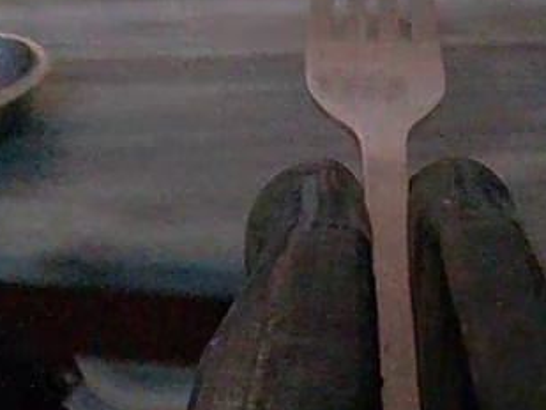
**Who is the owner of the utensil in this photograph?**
The photograph does not indicate who owns the utensil.

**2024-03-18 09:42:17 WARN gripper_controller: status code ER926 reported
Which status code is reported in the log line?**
The reported status code is ER926.

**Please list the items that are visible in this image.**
A fork, two dark gripper fingers, a greyish surface, part of a rounded, rimmed object and a pale object at the lower left are visible.

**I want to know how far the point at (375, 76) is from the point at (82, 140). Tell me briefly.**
Straight line: 0.248 m.

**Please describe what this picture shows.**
The picture shows a pale, pinkish fork held upright between two dark gripper fingers over a greyish surface, with part of a rounded, rimmed object at the left edge.

